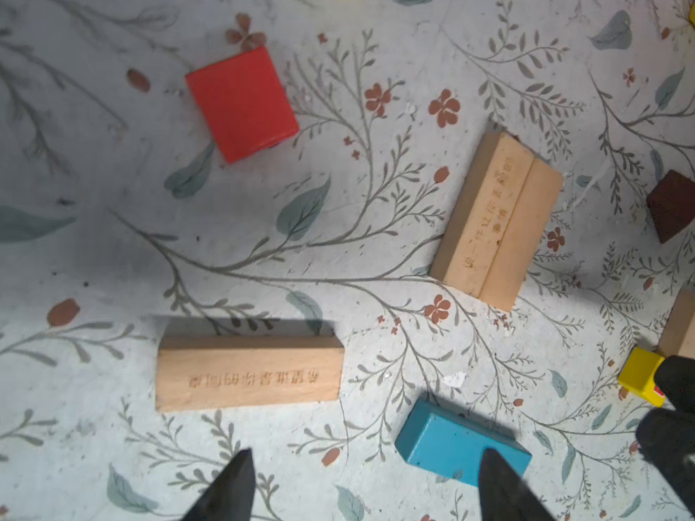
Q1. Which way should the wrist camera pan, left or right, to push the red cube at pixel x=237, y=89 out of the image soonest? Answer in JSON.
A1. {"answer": "right"}

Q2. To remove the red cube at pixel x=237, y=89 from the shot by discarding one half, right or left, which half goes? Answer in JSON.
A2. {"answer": "left"}

